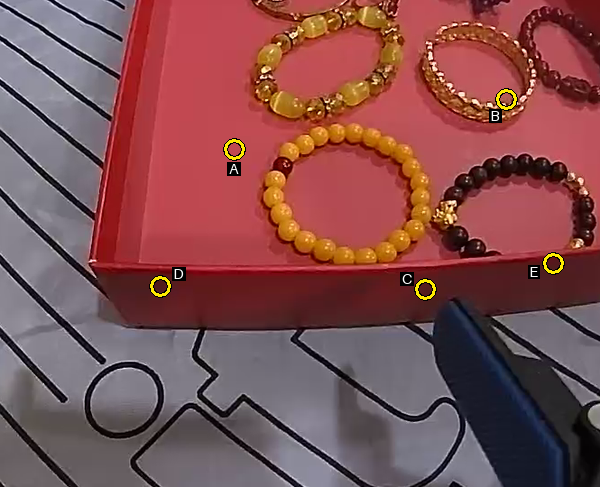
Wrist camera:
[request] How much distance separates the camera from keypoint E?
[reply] approx. 0.150 m
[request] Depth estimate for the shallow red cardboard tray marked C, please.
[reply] approx. 0.157 m
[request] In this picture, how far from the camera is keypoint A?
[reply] approx. 0.214 m
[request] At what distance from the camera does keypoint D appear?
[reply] approx. 0.145 m
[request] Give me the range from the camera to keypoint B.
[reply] approx. 0.239 m
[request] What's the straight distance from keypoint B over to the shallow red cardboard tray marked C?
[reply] approx. 0.127 m
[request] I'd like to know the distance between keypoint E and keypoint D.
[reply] approx. 0.111 m
